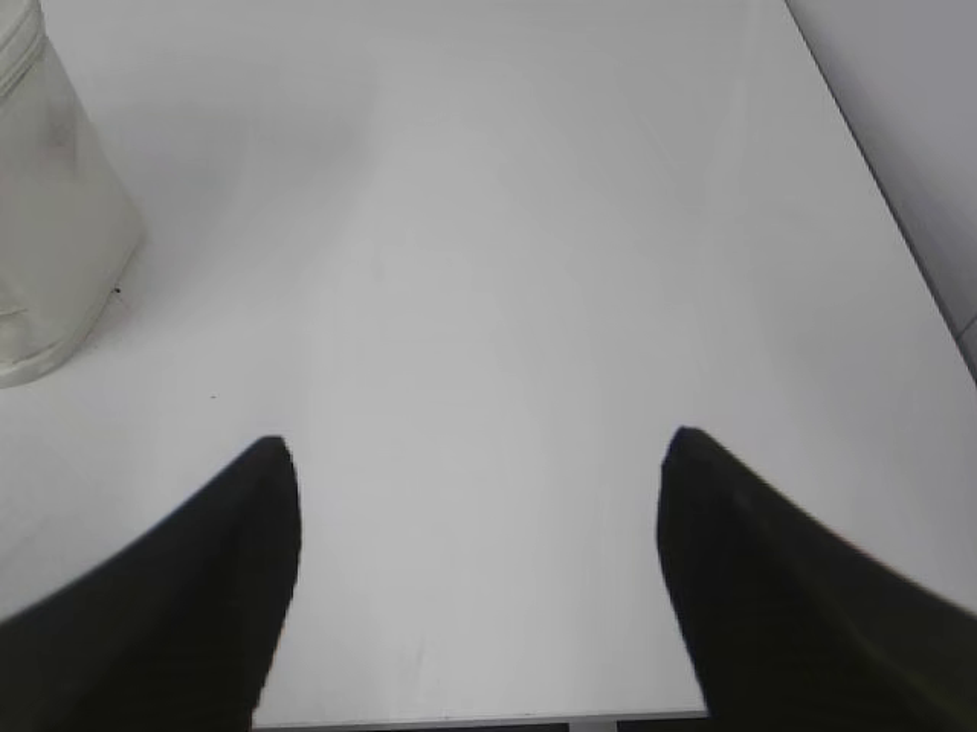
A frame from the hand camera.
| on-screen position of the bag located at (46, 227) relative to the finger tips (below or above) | above |
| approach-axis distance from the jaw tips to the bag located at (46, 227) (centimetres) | 22 |
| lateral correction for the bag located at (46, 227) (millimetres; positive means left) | 182 |
